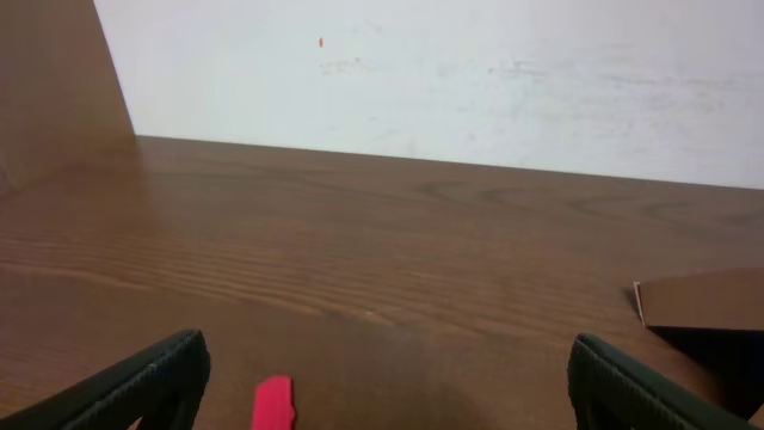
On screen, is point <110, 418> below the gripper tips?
Yes.
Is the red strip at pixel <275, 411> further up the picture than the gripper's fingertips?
No.
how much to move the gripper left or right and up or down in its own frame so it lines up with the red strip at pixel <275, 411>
Shift 2.8 inches left and 5.9 inches down.
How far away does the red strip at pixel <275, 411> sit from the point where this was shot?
It's roughly 9.8 inches from the lens.
